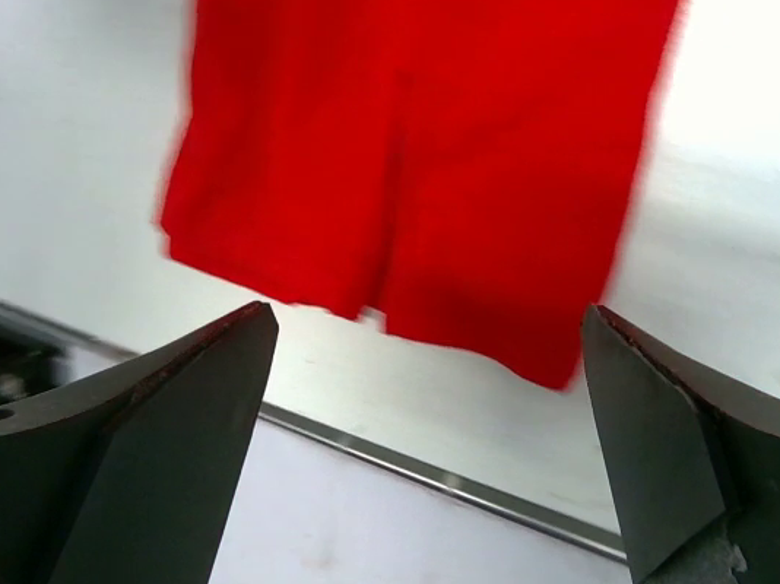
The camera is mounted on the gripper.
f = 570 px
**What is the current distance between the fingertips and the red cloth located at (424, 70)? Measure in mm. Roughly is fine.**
138 millimetres

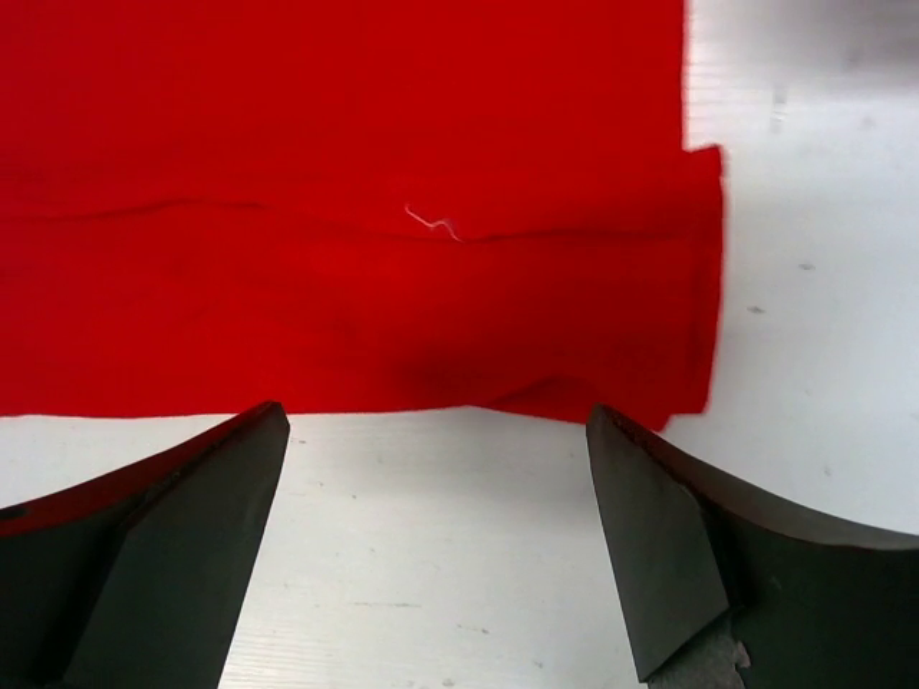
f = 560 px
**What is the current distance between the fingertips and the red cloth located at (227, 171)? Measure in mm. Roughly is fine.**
140 millimetres

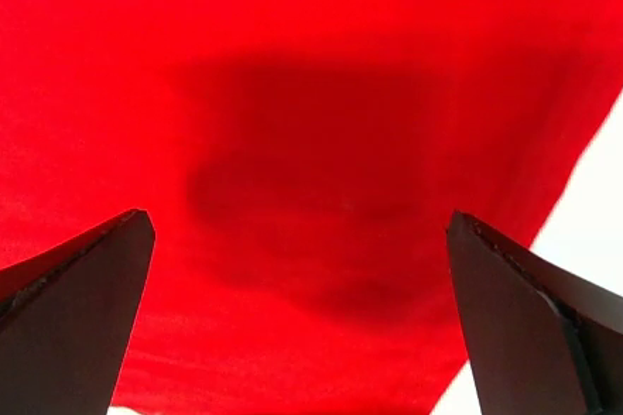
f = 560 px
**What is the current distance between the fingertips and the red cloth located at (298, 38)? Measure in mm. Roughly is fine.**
49 millimetres

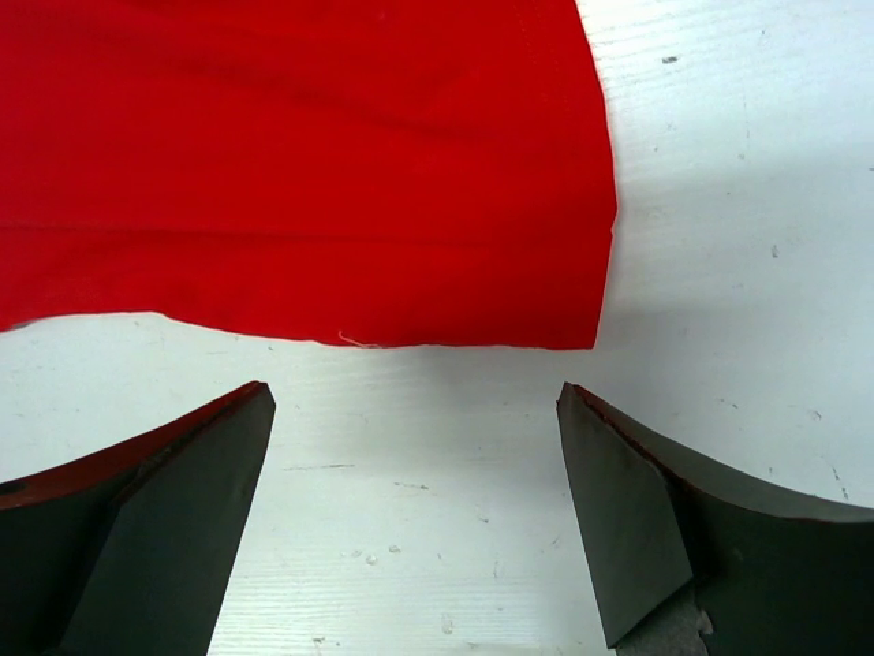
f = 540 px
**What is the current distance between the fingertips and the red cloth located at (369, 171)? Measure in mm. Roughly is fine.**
93 millimetres

